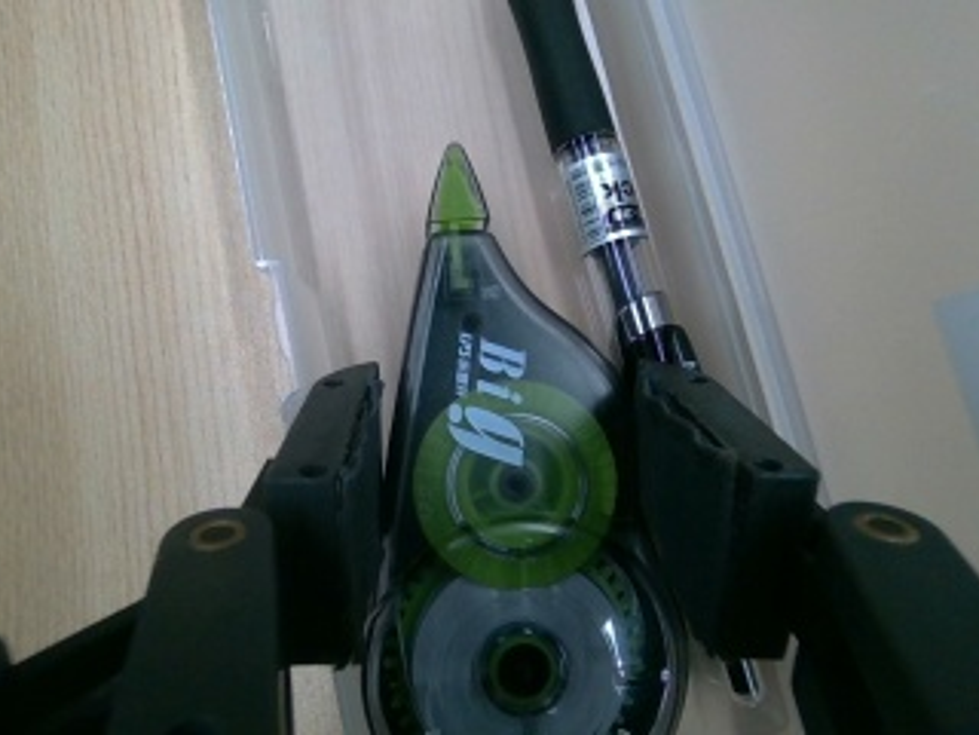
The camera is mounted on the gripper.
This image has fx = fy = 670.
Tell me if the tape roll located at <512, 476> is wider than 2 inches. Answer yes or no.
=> No
